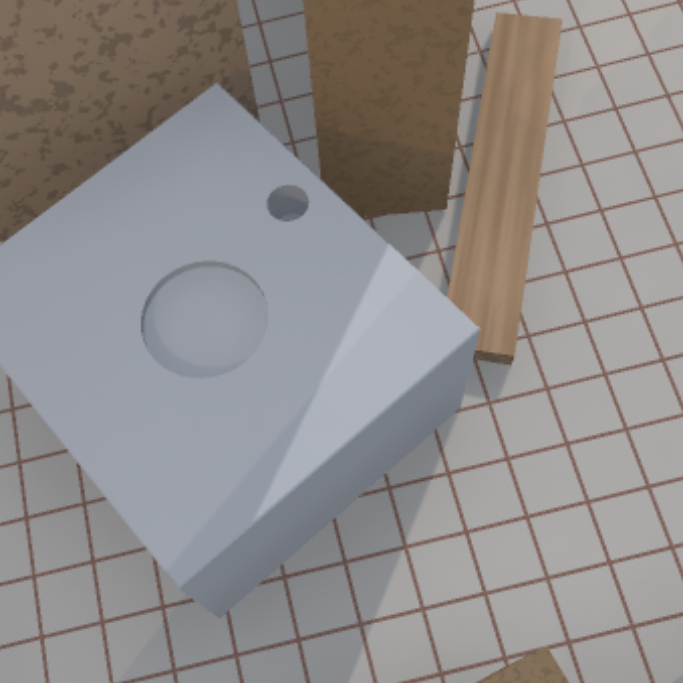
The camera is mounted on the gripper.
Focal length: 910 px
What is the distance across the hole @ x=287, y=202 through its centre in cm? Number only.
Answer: 1.2
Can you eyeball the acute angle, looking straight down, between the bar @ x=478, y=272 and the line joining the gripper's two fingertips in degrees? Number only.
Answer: 77
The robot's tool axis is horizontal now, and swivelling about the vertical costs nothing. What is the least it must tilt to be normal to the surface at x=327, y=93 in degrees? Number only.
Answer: 0
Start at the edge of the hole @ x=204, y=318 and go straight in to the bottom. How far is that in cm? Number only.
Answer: 0.3
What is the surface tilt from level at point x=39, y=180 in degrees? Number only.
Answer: 90
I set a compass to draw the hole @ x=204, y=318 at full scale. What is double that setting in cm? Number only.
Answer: 3.4
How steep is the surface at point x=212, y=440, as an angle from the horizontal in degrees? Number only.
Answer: 0
